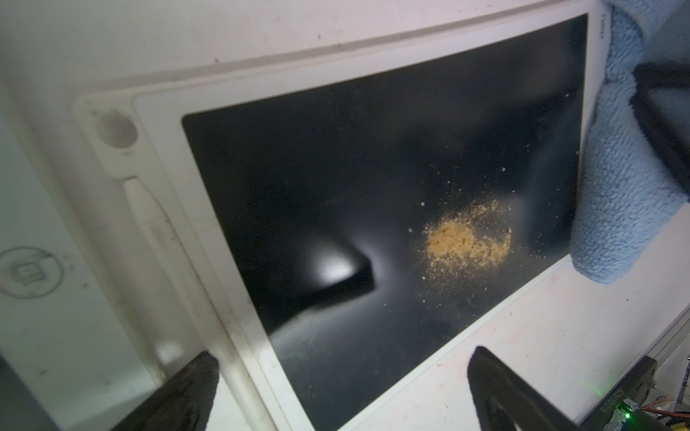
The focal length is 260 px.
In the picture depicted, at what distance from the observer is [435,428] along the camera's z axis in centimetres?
16.6

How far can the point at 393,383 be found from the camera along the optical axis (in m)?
0.14

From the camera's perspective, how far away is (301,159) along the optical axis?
9.1 centimetres

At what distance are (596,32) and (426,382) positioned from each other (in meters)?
0.21

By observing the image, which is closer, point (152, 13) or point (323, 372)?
point (152, 13)

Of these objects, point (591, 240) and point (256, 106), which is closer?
point (256, 106)

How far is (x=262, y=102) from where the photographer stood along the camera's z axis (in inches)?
3.23

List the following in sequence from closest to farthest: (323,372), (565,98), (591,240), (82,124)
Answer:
(82,124)
(323,372)
(565,98)
(591,240)

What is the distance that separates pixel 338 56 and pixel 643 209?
0.19 metres

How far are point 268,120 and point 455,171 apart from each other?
3.44 inches

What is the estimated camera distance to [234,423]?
0.339 feet

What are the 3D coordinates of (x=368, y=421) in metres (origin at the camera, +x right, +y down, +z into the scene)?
(0.013, 0.103, 0.137)

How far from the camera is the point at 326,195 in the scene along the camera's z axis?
0.10 meters

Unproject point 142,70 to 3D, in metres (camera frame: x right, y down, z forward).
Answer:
(-0.055, -0.037, 0.069)

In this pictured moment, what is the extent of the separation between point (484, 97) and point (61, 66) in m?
0.15

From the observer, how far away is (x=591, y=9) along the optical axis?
140 millimetres

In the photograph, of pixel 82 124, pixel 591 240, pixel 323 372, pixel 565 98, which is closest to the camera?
pixel 82 124

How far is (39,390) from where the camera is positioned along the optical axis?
0.243 feet

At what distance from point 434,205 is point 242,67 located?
0.09m

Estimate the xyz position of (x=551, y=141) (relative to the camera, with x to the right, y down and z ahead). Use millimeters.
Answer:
(120, -40, 149)

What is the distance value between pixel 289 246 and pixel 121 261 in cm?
5.0

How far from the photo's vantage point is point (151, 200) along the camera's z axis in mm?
76

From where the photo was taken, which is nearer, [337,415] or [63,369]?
[63,369]
